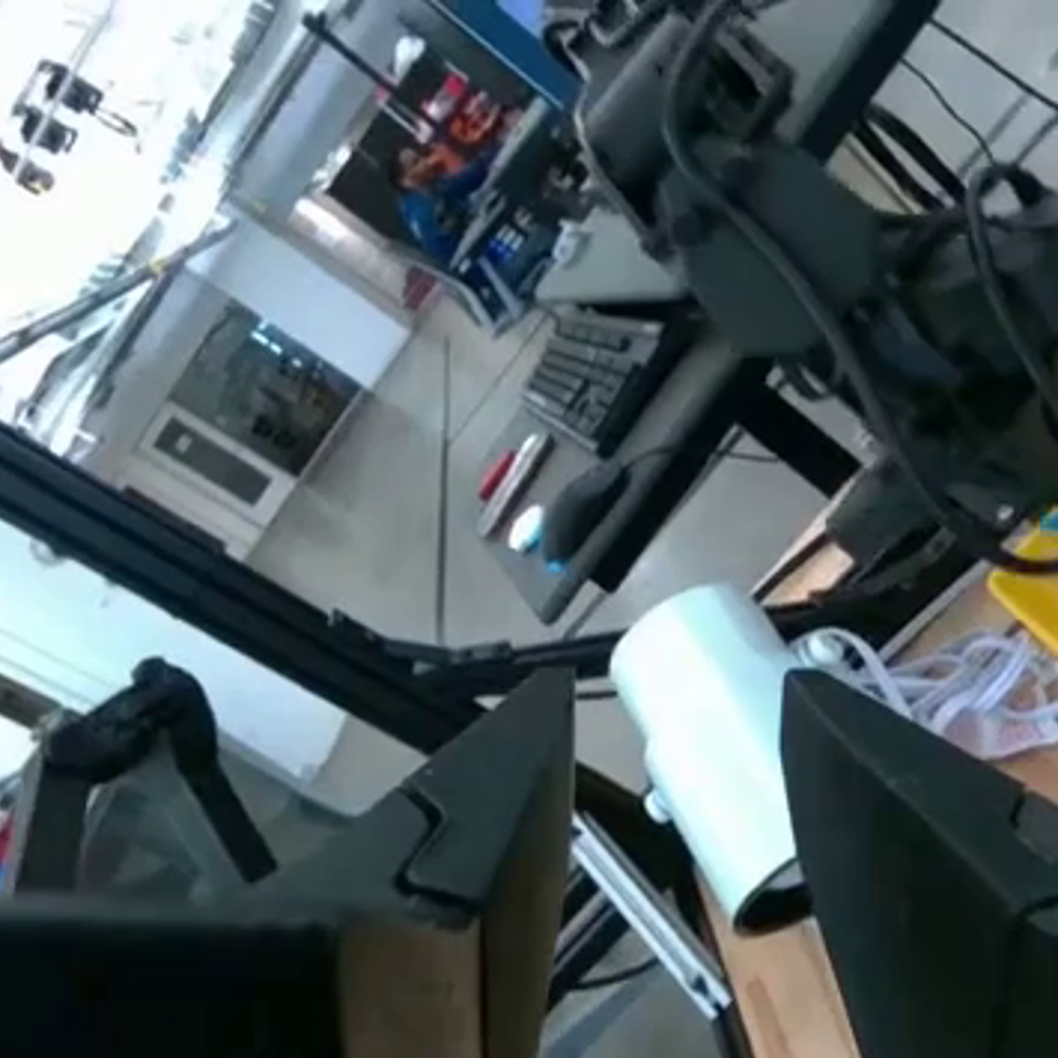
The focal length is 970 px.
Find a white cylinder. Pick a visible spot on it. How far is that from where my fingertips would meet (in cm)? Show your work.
Where the fingertips would meet: pixel (681, 704), depth: about 10.9 cm
White cylinder: pixel (701, 660), depth: about 48.5 cm
Ahead = object depth - fingertip depth = 48.5 - 10.9 = 37.6 cm
Right of the fingertips: about 4.7 cm
Down from the fingertips: about 4.2 cm
Distance = sqrt(ahead^2 + right^2 + down^2) = sqrt(37.6^2 + 4.7^2 + 4.2^2) = 38.1 cm
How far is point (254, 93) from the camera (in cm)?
451.6
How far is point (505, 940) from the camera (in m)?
0.07
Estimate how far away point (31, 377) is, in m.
4.49
